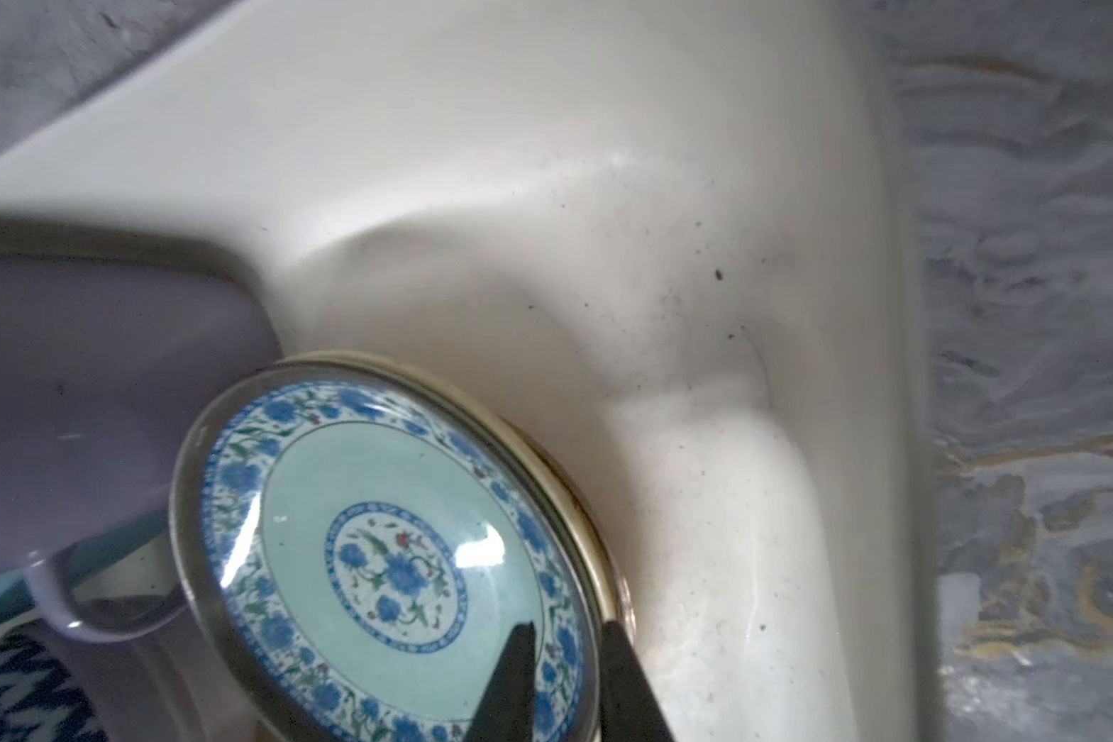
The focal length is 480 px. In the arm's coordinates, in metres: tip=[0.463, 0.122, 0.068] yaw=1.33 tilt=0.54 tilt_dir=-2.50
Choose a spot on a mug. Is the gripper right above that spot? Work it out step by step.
Mug: at (73, 360)
Spot straight below the gripper: (610, 574)
Error right in the picture ≈ -0.144 m
Error up in the picture ≈ 0.050 m
Picture right, in the arm's axes = (cos(yaw), sin(yaw)) = (cos(1.33), sin(1.33)) = (0.238, 0.971)
Picture up, in the arm's axes = (-sin(yaw), cos(yaw)) = (-0.971, 0.238)
Move = error right · picture right + error up · picture up = -0.144 · (0.238, 0.971) + 0.050 · (-0.971, 0.238) = (-0.083, -0.128) m
Target = tip + move = (0.463, 0.122) + (-0.083, -0.128) = (0.380, -0.006) m
Length of the move = √((-0.083)² + (-0.128)²) = 0.153 m
Lined up (within 0.02 m)? 0.153 ≥ 0.02, so no
